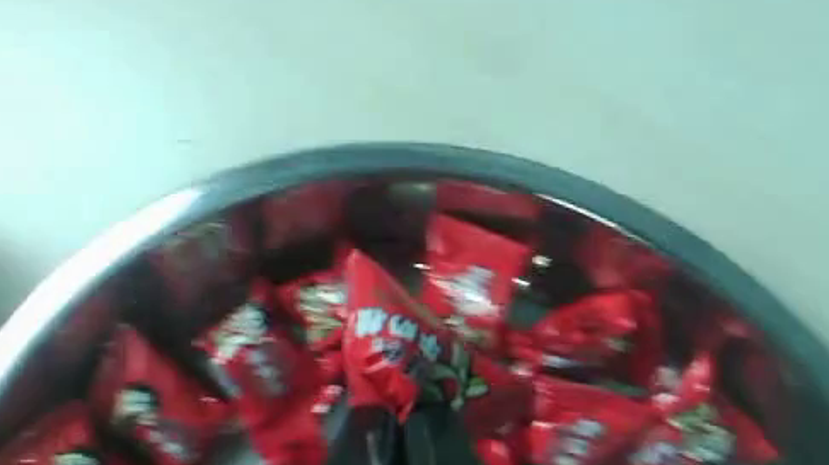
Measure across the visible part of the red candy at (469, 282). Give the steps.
Actual size ≈ 2.3 cm
Edge pixels: (428, 267), (511, 298)
Apparent size = sqrt((511 - 428)^2 + (298 - 267)^2) = 89 px
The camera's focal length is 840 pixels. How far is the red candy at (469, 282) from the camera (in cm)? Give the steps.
Distance from the camera = focal length * actual size / apparent size = 840 * 2.3 / 89 = 21.7 cm
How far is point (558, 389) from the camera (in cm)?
20.7
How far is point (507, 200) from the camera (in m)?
0.207
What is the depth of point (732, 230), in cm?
23.6
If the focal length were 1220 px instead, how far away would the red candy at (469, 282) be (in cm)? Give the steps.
Distance from the camera = focal length * actual size / apparent size = 1220 * 2.3 / 89 = 31.5 cm
